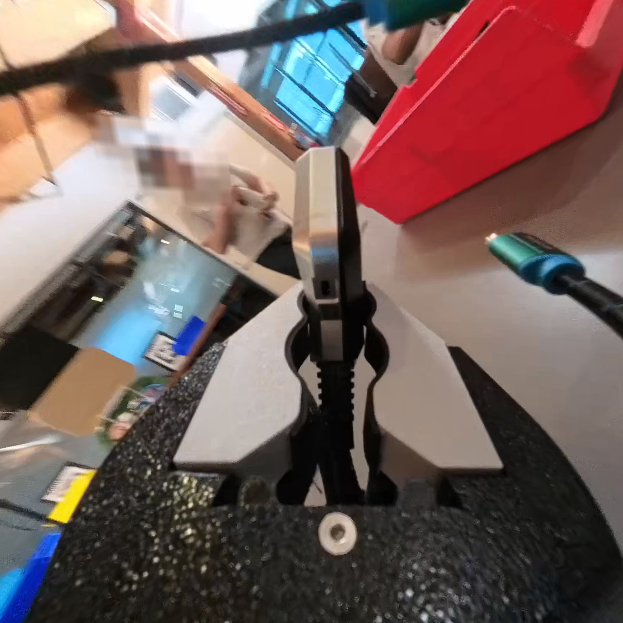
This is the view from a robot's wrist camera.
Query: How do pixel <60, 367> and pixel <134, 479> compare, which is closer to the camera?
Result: Pixel <134, 479>
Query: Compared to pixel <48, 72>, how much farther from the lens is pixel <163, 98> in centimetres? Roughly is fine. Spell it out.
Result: One hundred fifty-one centimetres
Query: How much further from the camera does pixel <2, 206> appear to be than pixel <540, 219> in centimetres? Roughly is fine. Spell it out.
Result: Three hundred thirteen centimetres
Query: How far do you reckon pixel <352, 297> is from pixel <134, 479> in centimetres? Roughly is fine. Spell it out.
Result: Seven centimetres
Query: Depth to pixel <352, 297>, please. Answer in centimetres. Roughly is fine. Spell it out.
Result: Ten centimetres
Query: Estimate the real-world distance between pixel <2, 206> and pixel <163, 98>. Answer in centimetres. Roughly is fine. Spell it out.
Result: Two hundred thirty-nine centimetres
